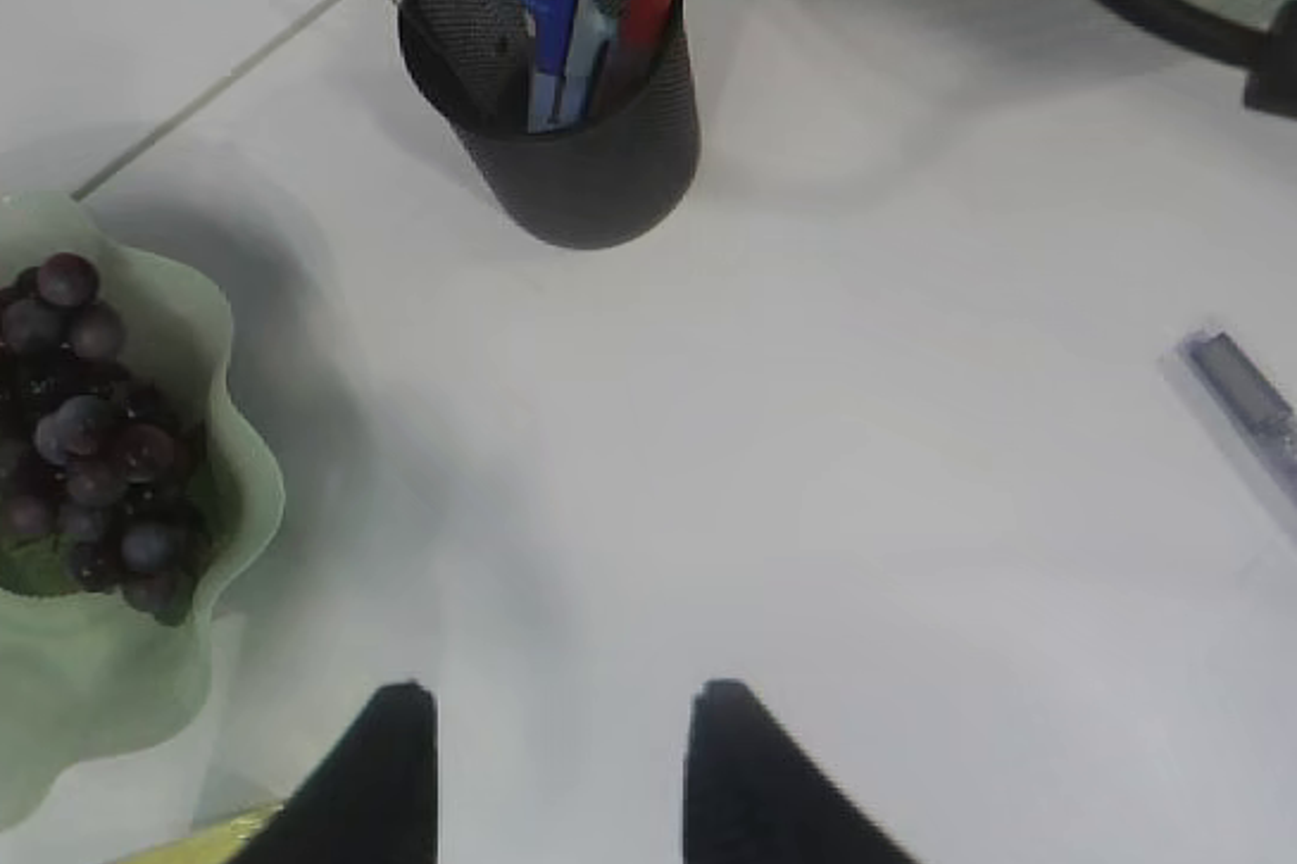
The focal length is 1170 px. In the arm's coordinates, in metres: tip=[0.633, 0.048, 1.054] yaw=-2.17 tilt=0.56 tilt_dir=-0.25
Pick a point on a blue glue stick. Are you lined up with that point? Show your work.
Blue glue stick: at (1248, 408)
Where the gripper would land: (721, 677)
Error right in the picture ≈ 0.165 m
Error up in the picture ≈ 0.088 m
Picture right, in the arm's axes = (cos(yaw), sin(yaw)) = (cos(-2.17), sin(-2.17)) = (-0.564, -0.826)
Picture up, in the arm's axes = (-sin(yaw), cos(yaw)) = (0.826, -0.564)
Move = error right × picture right + error up × picture up = 0.165 × (-0.564, -0.826) + 0.088 × (0.826, -0.564) = (-0.020, -0.186) m
New position = tip + move = (0.633, 0.048) + (-0.020, -0.186) = (0.613, -0.138) m
Distance to move = √((-0.020)² + (-0.186)²) = 0.187 m
Lined up (within 0.02 m)? 0.187 ≥ 0.02, so no
